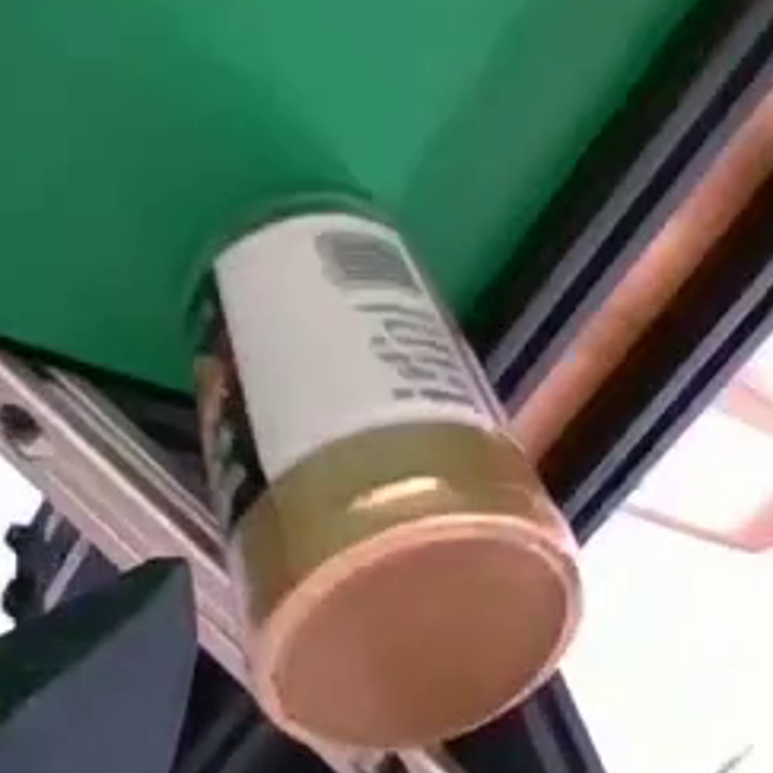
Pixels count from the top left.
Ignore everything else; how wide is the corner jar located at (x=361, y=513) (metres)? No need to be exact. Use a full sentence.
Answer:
To fit around the corner jar located at (x=361, y=513), the fingers should spread 0.05m.
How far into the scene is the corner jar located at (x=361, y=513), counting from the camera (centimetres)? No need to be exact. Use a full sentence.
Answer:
In camera coordinates, the corner jar located at (x=361, y=513) has a depth of 18cm.
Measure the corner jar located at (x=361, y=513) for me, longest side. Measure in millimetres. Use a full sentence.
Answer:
Based on the photo, the length of the corner jar located at (x=361, y=513) is estimated at 116mm.
